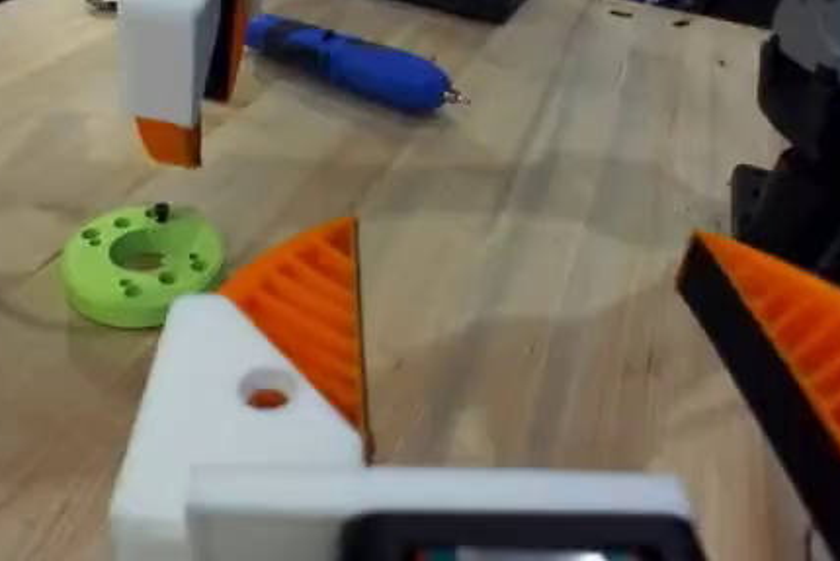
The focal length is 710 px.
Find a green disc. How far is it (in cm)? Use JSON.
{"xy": [137, 258], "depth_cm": 41.8}
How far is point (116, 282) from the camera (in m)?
0.377
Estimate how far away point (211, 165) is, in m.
0.512
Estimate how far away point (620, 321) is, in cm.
41.9
